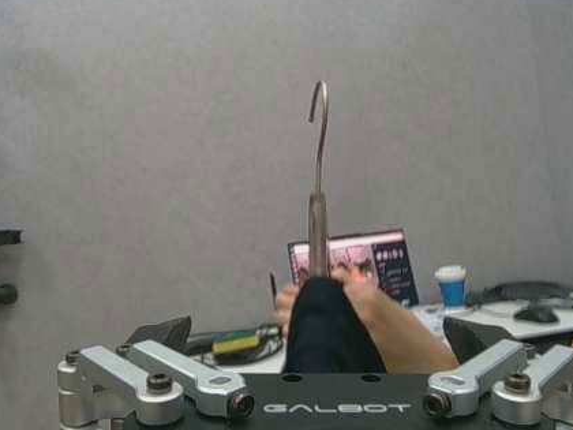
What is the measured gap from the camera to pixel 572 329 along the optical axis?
120.1 cm

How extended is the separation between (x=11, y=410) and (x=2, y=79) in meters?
0.962

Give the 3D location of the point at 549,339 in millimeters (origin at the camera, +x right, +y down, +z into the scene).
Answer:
(585, 277, 1183)

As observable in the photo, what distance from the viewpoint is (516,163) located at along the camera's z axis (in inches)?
68.38

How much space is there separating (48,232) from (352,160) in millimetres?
939

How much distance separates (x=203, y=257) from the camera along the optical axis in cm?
162.1

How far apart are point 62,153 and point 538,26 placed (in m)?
1.552

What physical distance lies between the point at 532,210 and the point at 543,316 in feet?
1.840

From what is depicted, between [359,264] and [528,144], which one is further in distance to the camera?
[528,144]

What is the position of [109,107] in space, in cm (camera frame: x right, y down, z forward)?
(-52.9, -32.3, 159.9)

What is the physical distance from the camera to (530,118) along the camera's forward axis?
1.745 meters

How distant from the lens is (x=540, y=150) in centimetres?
174.7

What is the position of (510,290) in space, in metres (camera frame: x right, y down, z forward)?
(0.686, 0.229, 1.626)

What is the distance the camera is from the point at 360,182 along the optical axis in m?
1.679

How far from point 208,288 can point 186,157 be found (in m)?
0.401

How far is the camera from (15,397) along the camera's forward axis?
1.551 metres

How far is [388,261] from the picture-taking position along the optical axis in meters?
1.506

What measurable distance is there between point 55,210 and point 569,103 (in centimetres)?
157.9

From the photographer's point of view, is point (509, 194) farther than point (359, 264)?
Yes

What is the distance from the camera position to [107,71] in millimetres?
1600
